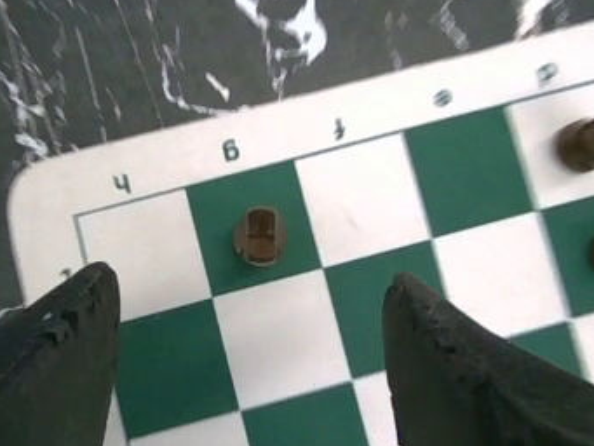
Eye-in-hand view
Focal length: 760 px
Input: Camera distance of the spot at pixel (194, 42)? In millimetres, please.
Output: 252 mm
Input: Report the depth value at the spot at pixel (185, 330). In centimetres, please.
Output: 24.3 cm
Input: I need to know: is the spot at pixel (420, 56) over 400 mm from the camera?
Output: no
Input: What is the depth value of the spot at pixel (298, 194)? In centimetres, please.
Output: 24.8 cm
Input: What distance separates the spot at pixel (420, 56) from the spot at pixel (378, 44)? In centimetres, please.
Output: 1.5 cm
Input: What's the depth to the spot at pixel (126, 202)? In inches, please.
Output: 9.7 in
